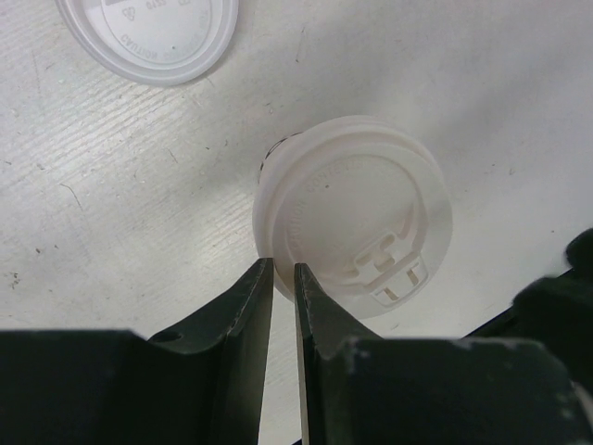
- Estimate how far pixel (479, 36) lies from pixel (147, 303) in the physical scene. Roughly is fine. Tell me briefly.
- Measured in 3D, the distance from pixel (147, 303) to pixel (479, 36) is 31 centimetres.
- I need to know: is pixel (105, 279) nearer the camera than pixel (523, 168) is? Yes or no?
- Yes.
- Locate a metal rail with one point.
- I can't answer that: there isn't a metal rail in the photo.
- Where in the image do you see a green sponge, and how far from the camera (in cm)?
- I can't find the green sponge in this picture.
